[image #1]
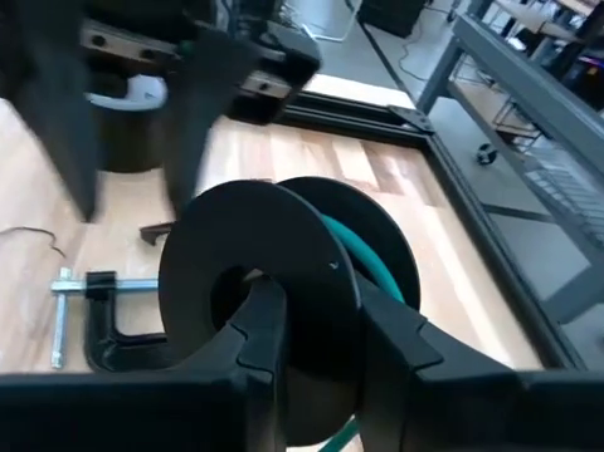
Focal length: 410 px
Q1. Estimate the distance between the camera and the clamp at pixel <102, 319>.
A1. roughly 271 mm

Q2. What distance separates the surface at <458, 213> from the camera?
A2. roughly 520 mm

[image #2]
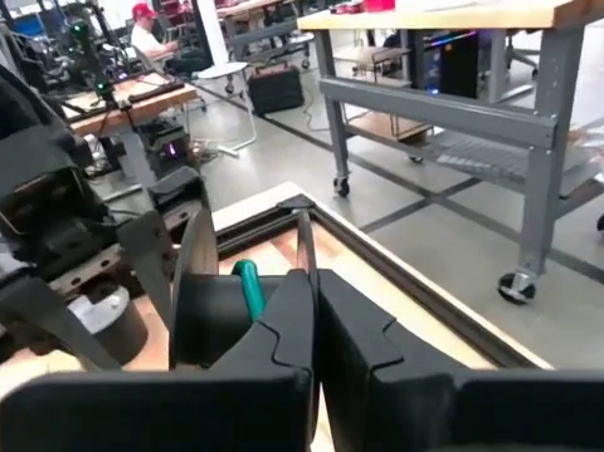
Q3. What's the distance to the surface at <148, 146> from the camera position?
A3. roughly 2484 mm

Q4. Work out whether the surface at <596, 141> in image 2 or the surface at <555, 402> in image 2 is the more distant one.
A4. the surface at <596, 141> in image 2

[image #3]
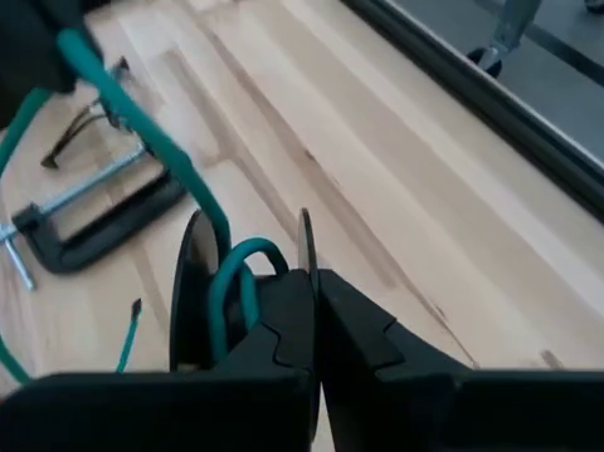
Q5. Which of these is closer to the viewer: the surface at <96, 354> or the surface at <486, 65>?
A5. the surface at <96, 354>

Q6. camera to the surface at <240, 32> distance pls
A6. roughly 452 mm

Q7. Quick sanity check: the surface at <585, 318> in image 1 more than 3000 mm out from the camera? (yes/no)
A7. no

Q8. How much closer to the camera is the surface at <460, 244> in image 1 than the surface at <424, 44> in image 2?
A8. 1588 mm

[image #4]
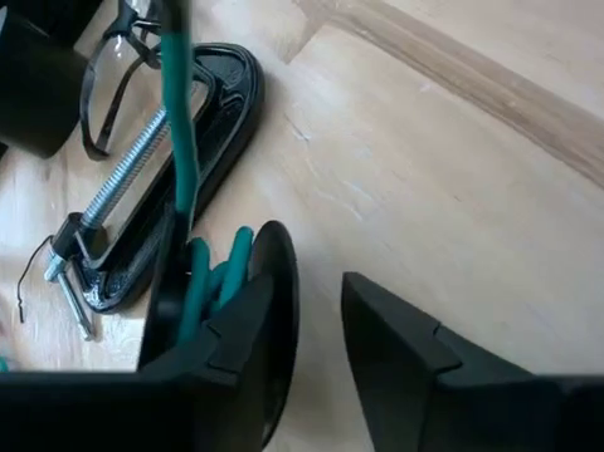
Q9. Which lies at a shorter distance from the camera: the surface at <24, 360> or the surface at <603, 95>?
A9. the surface at <603, 95>

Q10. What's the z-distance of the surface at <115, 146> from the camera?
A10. roughly 269 mm

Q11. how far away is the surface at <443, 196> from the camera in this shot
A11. roughly 122 mm

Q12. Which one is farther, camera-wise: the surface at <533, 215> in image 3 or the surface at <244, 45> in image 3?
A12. the surface at <244, 45> in image 3

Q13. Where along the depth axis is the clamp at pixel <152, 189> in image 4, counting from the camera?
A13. roughly 190 mm

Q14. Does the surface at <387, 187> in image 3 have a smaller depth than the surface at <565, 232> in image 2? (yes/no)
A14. yes

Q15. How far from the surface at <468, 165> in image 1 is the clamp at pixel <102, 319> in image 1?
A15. roughly 2449 mm

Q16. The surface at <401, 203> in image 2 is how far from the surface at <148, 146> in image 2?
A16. roughly 1578 mm

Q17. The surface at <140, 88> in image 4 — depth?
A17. roughly 274 mm

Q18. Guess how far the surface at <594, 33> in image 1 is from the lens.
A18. roughly 1736 mm

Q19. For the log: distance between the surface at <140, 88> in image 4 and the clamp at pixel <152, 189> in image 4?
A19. roughly 122 mm

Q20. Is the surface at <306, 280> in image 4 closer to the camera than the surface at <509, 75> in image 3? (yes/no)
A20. yes

